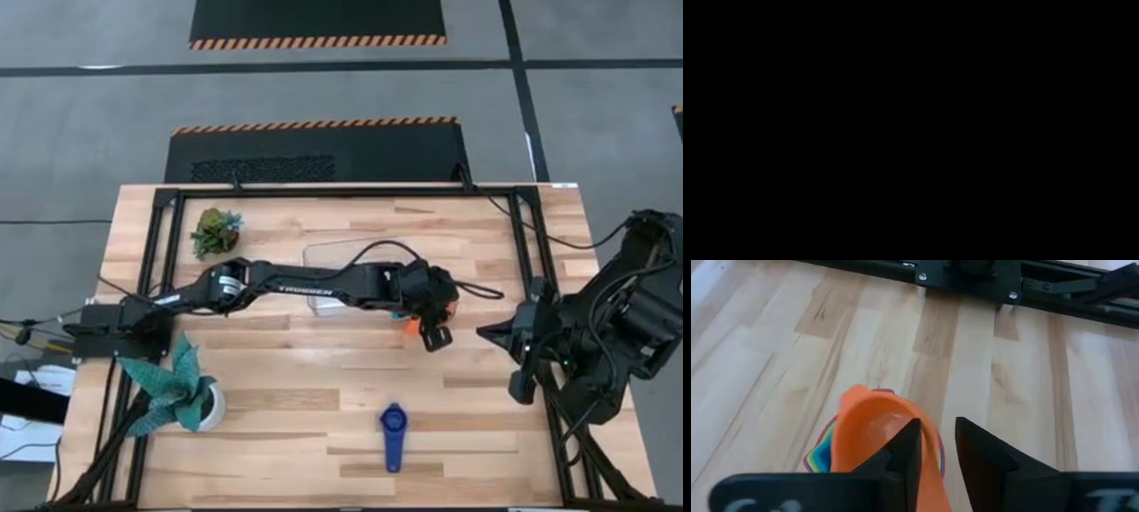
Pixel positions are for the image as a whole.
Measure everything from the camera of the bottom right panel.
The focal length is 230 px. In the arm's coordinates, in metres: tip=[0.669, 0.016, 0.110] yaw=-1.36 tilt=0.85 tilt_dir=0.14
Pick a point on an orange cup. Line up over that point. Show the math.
Orange cup: at (874, 437)
Going straight down, the gripper lands at: (932, 441)
Offset right in the image ≈ -0.034 m
Offset up in the image ≈ 0.007 m
Image right, in the arm's axes = (cos(yaw), sin(yaw)) = (cos(-1.36), sin(-1.36)) = (0.209, -0.978)
Image up, in the arm's axes = (-sin(yaw), cos(yaw)) = (0.978, 0.209)
Move = offset right · image right + offset up · image up = -0.034 · (0.209, -0.978) + 0.007 · (0.978, 0.209) = (0.000, 0.035) m
New position = tip + move = (0.669, 0.016) + (0.000, 0.035) = (0.669, 0.051) m
Length of the move = √(0.000² + 0.035²) = 0.035 m
Already lined up (within 0.02 m)? 0.035 ≥ 0.02, so no
